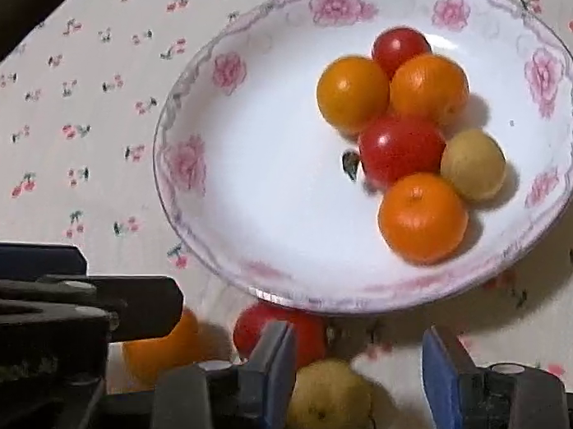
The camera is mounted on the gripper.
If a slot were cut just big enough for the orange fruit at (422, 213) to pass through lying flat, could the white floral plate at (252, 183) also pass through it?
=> no
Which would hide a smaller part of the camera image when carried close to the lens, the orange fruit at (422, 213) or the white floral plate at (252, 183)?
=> the orange fruit
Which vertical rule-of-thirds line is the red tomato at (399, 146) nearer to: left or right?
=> right
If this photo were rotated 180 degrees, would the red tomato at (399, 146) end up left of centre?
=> yes
